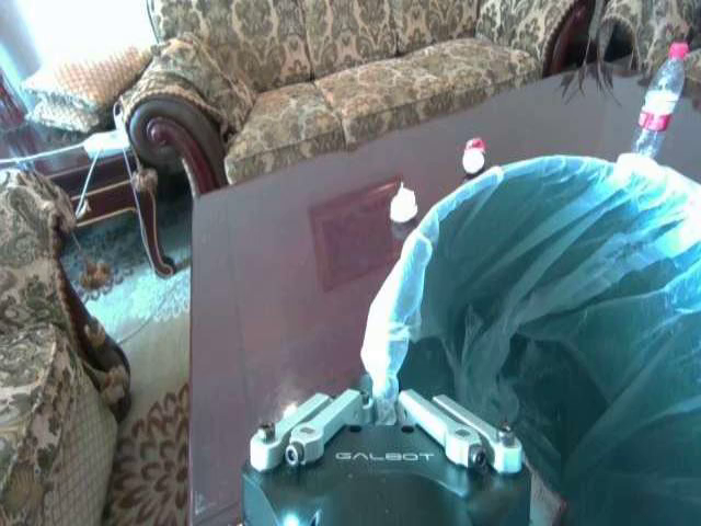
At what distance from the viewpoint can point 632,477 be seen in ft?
0.807

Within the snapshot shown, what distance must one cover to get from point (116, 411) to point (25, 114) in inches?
55.59

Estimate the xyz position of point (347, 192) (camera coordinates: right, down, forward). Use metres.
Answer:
(-0.025, -0.160, 1.021)

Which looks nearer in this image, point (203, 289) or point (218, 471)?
point (218, 471)

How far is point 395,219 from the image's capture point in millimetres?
888

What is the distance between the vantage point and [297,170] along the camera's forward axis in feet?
3.763

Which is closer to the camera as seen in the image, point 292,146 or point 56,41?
point 292,146

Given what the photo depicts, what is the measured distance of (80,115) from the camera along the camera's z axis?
1.570m

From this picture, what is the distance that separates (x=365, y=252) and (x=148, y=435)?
942 mm

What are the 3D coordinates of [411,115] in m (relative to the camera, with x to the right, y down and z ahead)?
(0.252, -0.519, 1.628)

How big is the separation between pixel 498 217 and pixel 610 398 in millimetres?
146

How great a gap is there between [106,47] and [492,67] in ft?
6.178

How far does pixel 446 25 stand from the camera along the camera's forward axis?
212.6 centimetres

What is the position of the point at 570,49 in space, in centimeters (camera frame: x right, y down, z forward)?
(112.1, -85.2, 185.2)

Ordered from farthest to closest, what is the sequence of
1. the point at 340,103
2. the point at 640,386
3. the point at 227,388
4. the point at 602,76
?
1. the point at 340,103
2. the point at 602,76
3. the point at 227,388
4. the point at 640,386

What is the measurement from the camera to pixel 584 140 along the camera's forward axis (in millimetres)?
1042

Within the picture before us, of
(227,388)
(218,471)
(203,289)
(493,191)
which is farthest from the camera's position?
(203,289)

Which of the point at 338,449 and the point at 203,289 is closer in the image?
the point at 338,449

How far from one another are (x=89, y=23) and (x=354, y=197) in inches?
73.49

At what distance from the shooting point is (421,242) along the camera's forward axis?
0.173m

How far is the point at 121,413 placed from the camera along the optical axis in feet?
3.902

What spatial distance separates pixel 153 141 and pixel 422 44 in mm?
1535

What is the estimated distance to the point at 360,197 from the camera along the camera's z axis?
3.238 ft
